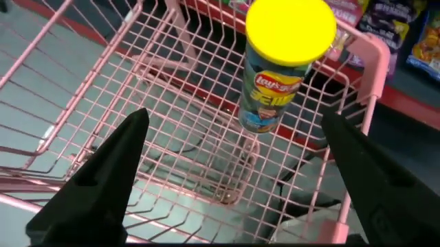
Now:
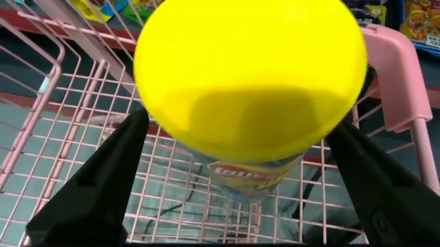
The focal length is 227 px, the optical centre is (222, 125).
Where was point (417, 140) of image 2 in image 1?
[368, 108]
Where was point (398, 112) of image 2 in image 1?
[365, 92]
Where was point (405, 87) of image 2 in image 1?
[374, 77]
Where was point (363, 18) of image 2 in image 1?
[386, 31]
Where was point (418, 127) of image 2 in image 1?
[371, 101]
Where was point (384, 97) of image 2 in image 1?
[362, 83]
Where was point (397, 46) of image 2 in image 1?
[380, 52]
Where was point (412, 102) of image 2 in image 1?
[374, 86]
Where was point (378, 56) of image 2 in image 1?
[368, 56]
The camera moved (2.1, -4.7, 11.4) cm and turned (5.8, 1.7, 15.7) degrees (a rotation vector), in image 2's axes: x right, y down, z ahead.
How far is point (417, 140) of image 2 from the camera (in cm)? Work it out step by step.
Same point in image 1: (368, 108)
Lens distortion: small
With the camera's turn undone = (368, 108) rotated by (-5.8, -1.7, -15.7) degrees = (351, 94)
Shift in x = 351 - 417 = -66 px
Pixels from centre = 351 - 222 = 129 px
Depth = (focal length * move right - pixels from centre * move ahead) / shift = (227 * 2.1 - 129 * 11.4) / (-66) = (476.7 - 1470.6) / (-66) = -993.9 / (-66) = 15.1 cm
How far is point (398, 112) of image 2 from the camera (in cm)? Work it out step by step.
Same point in image 1: (365, 92)
Lens distortion: small
With the camera's turn undone = (365, 92) rotated by (-5.8, -1.7, -15.7) degrees = (343, 80)
Shift in x = 343 - 398 = -55 px
Pixels from centre = 343 - 222 = 121 px
Depth = (focal length * move right - pixels from centre * move ahead) / shift = (227 * 2.1 - 121 * 11.4) / (-55) = (476.7 - 1379.4) / (-55) = -902.7 / (-55) = 16.4 cm
